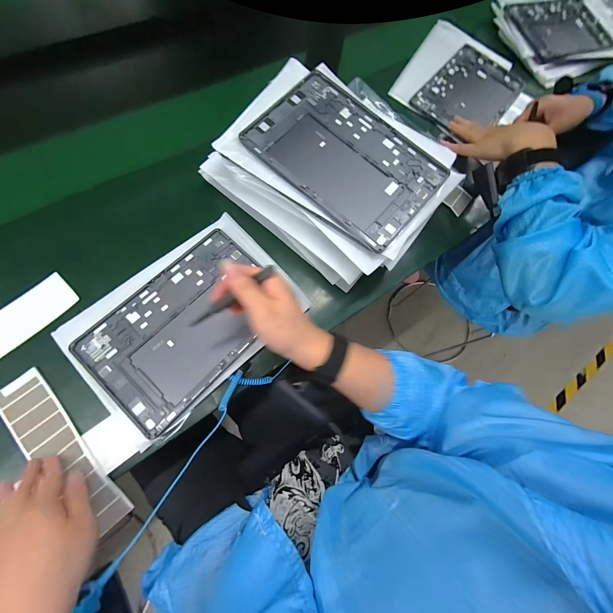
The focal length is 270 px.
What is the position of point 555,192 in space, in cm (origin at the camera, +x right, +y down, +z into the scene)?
(32.7, -15.0, 35.8)

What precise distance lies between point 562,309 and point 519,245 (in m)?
0.102

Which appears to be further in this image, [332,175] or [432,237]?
[432,237]

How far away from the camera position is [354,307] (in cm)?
42.9

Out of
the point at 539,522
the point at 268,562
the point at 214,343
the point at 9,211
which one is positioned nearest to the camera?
the point at 539,522

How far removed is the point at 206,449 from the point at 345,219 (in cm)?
45.8

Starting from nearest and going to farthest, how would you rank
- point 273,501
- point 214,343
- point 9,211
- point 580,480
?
point 580,480, point 273,501, point 214,343, point 9,211

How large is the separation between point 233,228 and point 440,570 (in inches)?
16.83

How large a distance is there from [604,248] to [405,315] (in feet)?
2.788

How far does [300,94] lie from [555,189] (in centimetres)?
37.4

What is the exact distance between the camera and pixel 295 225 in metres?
0.392

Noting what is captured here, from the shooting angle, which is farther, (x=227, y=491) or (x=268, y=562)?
(x=227, y=491)

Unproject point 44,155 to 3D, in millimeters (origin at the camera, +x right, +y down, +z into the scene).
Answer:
(-426, -246, 442)

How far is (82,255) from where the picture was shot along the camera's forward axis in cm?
39.8

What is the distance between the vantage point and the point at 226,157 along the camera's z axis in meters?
0.368

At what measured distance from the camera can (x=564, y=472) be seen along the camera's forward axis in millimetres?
166

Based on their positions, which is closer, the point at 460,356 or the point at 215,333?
the point at 215,333

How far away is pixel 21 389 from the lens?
34.1 cm

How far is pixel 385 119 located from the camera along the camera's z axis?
0.398 m

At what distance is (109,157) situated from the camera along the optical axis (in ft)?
1.566

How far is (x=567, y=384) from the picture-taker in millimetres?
1166

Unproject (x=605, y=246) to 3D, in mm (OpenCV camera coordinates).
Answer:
(374, -74, 340)

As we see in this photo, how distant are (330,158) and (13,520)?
0.533 metres
